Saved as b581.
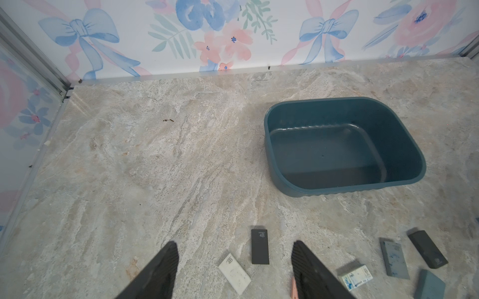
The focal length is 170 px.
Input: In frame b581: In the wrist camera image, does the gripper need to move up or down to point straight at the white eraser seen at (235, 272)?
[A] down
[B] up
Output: [A]
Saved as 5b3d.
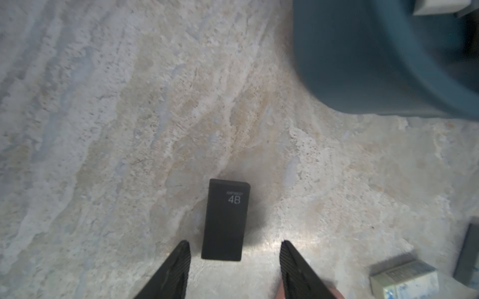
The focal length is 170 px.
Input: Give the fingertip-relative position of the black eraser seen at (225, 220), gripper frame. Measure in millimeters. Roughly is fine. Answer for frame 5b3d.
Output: Left: 7 mm, up: 9 mm and forward: 9 mm
